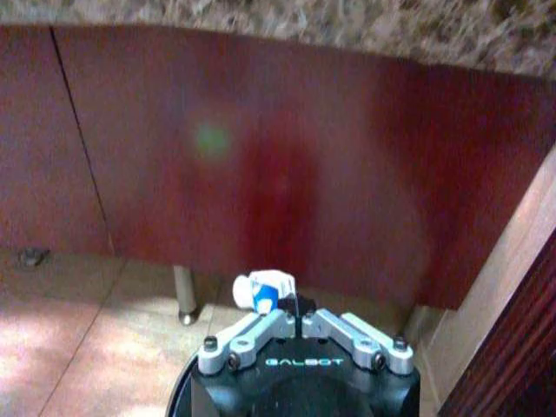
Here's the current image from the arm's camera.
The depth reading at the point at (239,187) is 0.51 m.
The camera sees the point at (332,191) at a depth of 0.50 m.
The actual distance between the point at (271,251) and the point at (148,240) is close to 0.26 m.
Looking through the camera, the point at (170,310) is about 0.78 m away.
